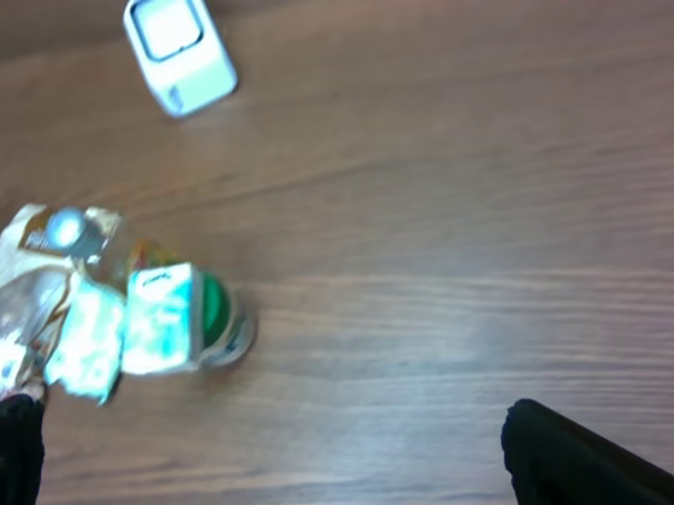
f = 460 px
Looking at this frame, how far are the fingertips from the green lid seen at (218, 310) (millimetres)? approximately 256 millimetres
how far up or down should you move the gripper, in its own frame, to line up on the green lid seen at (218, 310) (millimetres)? down 112 millimetres
